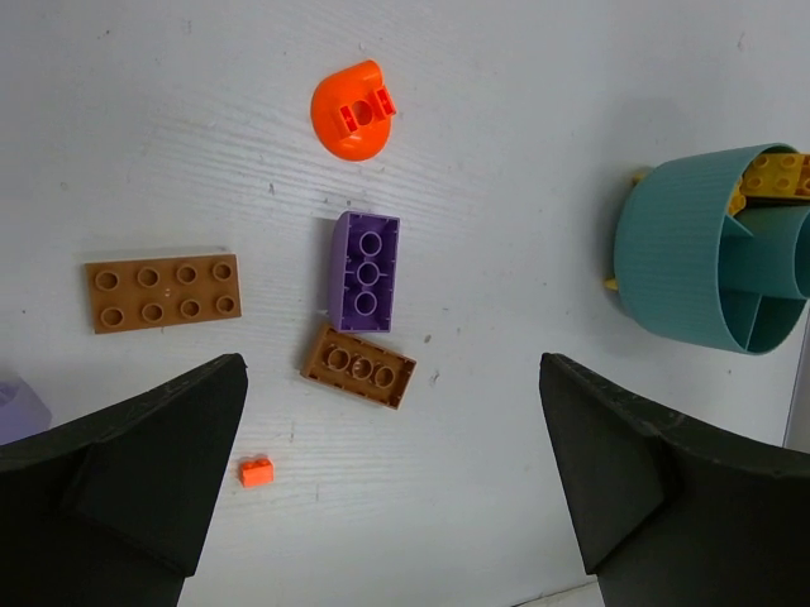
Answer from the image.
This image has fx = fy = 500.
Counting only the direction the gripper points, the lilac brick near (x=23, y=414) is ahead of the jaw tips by 0.007 meters.
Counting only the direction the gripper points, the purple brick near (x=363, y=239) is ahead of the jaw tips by 0.118 meters.
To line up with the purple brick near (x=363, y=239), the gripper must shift left.
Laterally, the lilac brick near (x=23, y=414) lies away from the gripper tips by 0.143 meters left.
